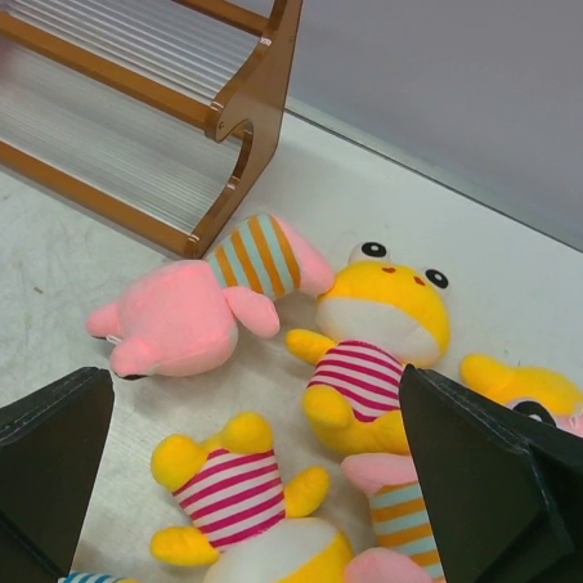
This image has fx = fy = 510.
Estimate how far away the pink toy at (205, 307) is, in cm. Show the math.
Actual size ≈ 18.7 cm
Opposite edges: (110, 360), (312, 248)
Size in pixels = √((312 − 110)² + (360 − 248)²) = 231 px
Distance = focal length × actual size ÷ size in pixels = 510 × 18.7 ÷ 231 = 41.3 cm
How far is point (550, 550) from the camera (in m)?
0.076
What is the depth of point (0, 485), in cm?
8.7
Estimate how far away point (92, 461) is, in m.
0.133
